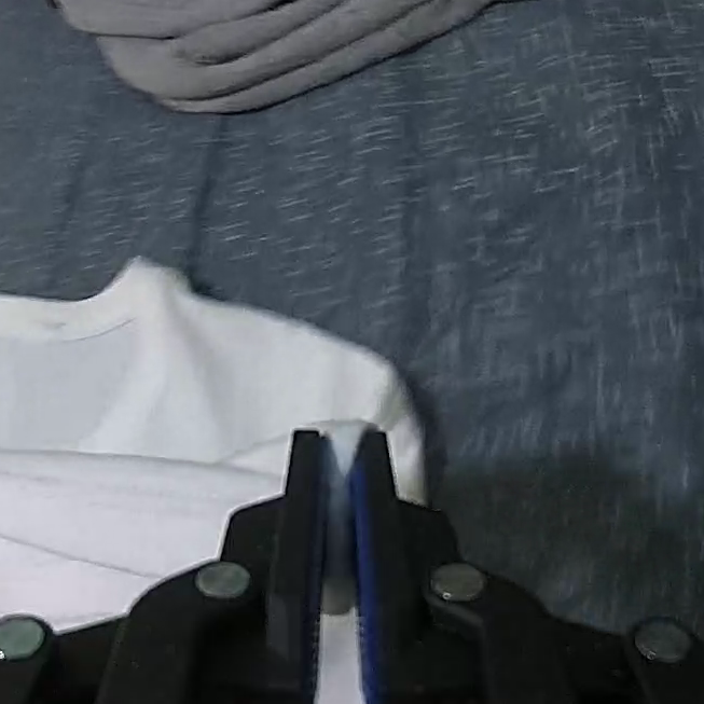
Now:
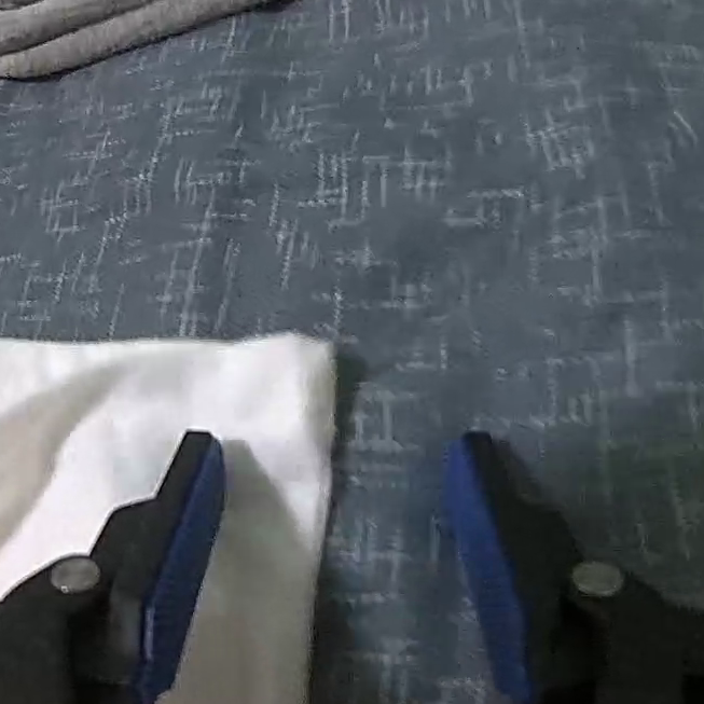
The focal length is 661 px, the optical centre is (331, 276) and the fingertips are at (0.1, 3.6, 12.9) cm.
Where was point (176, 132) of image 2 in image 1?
[366, 148]
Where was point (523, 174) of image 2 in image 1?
[579, 157]
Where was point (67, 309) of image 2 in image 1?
[317, 267]
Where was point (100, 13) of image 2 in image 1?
[290, 66]
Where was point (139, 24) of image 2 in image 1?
[320, 71]
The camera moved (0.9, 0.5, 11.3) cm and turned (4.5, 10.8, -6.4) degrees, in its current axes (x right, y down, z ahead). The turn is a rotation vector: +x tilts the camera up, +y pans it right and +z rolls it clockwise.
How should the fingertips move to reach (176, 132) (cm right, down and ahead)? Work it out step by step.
Match in image 1: (366, 148)
Lens distortion: too large to triangulate
Estimated depth ~ 18.1 cm
Right of the camera ~ -4.4 cm
Down from the camera ~ -4.1 cm
Offset = (right, down, depth) - fingertips = (-4.4, -4.1, 18.1) - (0.1, 3.6, 12.9) = (-4.5, -7.7, 5.2) cm
Between the fingers? no
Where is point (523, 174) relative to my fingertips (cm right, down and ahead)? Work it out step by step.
Match in image 1: (579, 157)
Lens distortion: too large to triangulate
Estimated depth ~ 14.3 cm
Right of the camera ~ 4.3 cm
Down from the camera ~ -2.3 cm
Offset = (right, down, depth) - fingertips = (4.3, -2.3, 14.3) - (0.1, 3.6, 12.9) = (4.2, -5.9, 1.4) cm
Between the fingers? no
